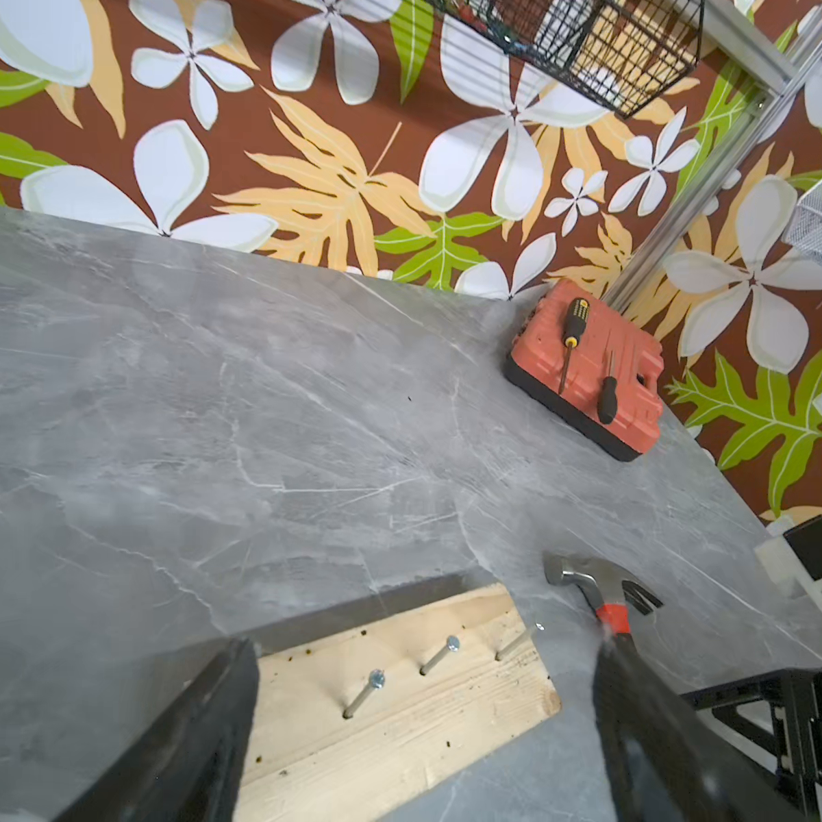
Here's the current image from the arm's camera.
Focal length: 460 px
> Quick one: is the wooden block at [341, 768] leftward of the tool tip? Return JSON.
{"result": true}
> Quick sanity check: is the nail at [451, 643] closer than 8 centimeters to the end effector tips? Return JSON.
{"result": false}
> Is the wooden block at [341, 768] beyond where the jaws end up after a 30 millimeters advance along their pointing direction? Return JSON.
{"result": true}
